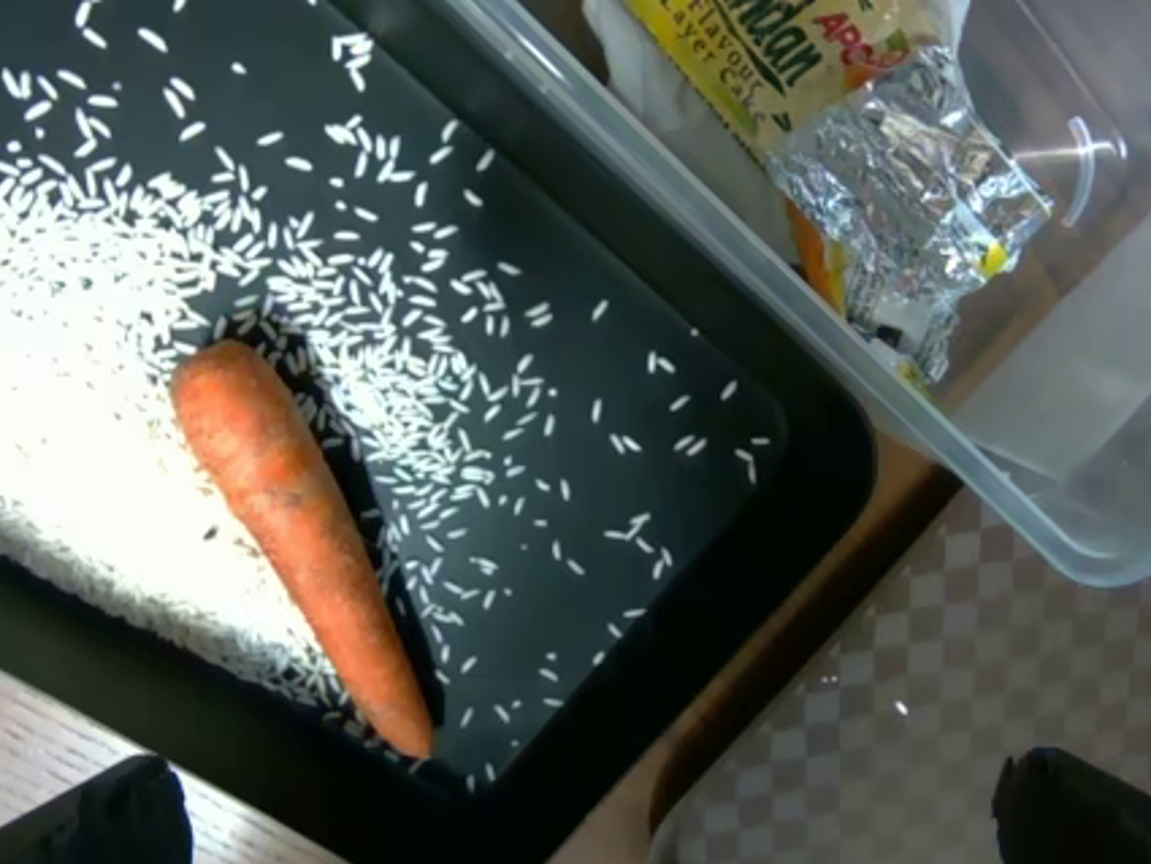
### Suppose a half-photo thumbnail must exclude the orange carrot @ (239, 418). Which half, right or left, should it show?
right

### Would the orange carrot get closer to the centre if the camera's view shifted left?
yes

